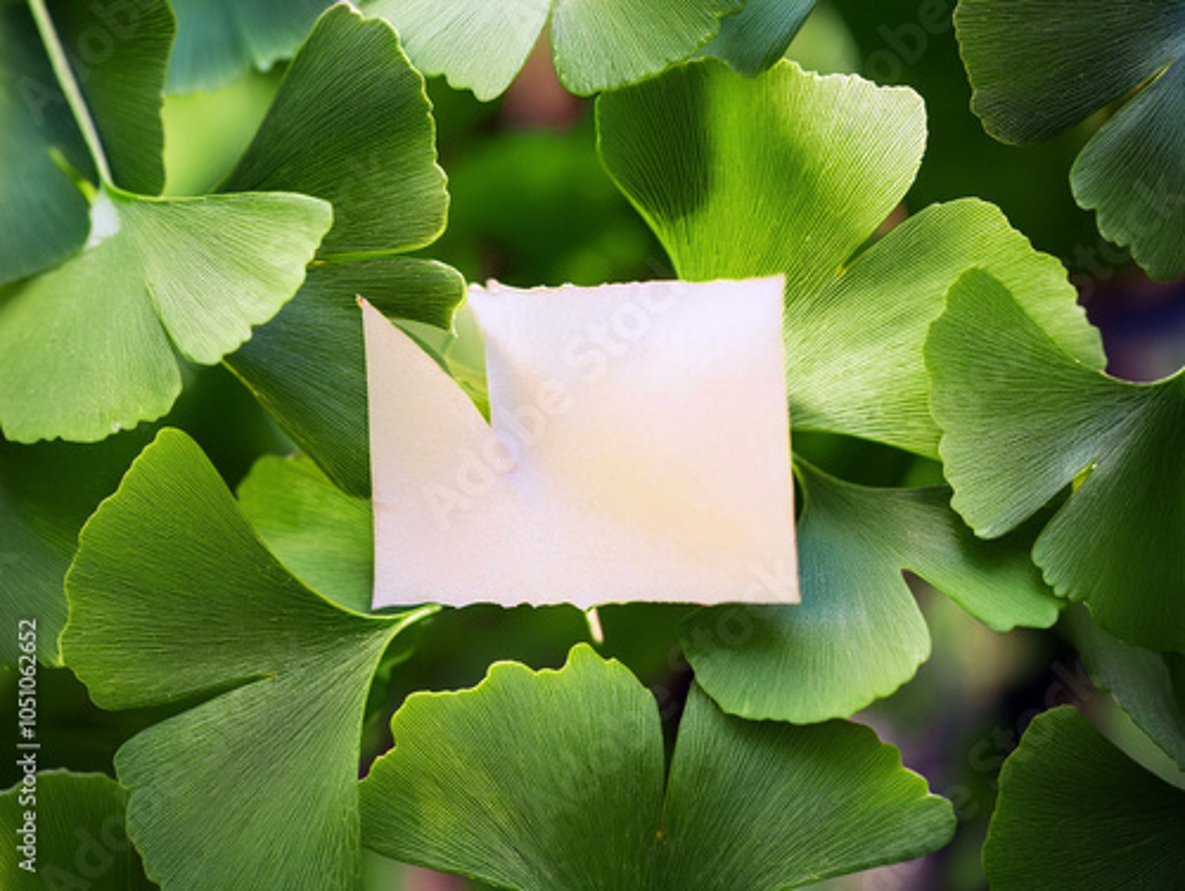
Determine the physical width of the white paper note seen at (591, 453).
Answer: About 5.6 centimeters across.
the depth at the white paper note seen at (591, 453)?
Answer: The white paper note seen at (591, 453) sits about 22.4 centimeters away.
